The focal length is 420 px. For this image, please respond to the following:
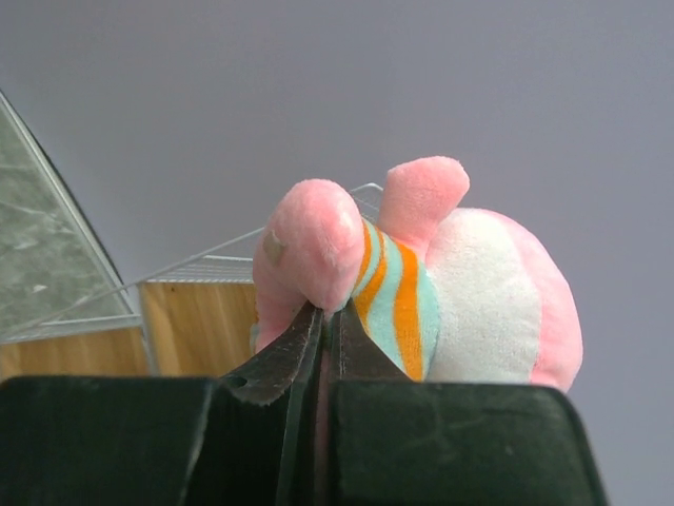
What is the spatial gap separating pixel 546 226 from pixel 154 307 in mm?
441

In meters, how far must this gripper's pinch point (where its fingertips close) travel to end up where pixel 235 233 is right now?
0.452

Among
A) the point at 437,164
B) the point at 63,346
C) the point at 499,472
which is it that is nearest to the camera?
the point at 499,472

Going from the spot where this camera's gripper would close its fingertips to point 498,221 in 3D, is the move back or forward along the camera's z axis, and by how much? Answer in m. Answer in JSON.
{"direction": "forward", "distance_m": 0.032}

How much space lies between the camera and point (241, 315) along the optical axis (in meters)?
0.495

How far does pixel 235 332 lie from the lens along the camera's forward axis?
0.471 m

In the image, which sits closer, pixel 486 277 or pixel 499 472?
pixel 499 472

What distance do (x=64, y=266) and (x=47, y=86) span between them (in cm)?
24.6

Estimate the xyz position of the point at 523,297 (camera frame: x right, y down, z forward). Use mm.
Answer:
(71, 19, 164)

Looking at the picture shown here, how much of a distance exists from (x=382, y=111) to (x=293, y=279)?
1.274 feet

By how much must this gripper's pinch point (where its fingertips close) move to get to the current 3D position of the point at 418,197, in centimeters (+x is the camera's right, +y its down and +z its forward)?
(3.5, -4.0, 1.6)

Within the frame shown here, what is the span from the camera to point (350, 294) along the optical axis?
134mm

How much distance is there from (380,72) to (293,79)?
101 millimetres

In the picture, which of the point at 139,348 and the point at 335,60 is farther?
the point at 139,348

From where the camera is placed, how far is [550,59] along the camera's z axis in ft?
1.443

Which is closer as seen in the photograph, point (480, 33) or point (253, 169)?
point (480, 33)

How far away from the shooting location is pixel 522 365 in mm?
159

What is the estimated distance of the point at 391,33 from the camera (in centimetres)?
44.4

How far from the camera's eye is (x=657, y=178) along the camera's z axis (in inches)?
18.04

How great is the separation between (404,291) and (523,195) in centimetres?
39.5

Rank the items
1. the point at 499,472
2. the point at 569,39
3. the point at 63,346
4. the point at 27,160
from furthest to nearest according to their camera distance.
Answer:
1. the point at 27,160
2. the point at 63,346
3. the point at 569,39
4. the point at 499,472

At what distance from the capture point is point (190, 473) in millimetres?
30

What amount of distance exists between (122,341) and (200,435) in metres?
0.662

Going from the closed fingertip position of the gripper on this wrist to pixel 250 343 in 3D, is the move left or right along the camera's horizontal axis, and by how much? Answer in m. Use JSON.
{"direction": "left", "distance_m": 0.107}

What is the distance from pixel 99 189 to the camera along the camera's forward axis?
1.988 ft

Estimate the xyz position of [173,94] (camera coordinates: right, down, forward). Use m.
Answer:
(-0.218, -0.198, 0.521)

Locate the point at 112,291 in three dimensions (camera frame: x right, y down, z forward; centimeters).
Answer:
(-35.1, 6.1, 61.9)
